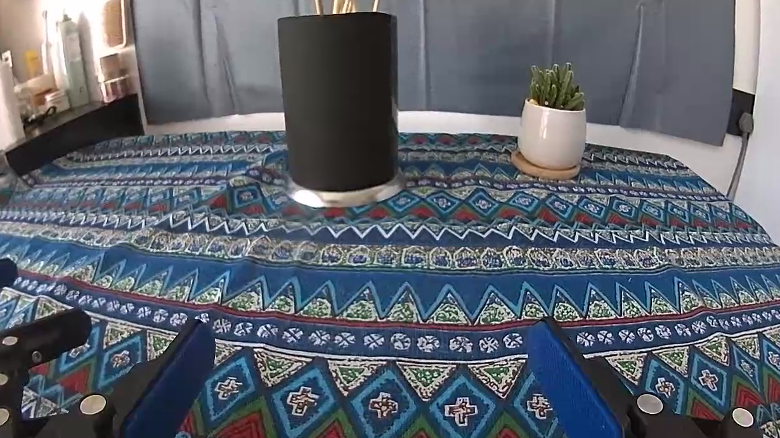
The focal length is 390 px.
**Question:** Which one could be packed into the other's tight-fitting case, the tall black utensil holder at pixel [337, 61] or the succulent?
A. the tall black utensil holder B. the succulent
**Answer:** B. the succulent

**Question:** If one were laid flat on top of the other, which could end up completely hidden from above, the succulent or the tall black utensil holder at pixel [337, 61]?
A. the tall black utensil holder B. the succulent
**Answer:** B. the succulent

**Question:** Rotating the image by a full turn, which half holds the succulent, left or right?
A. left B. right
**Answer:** B. right

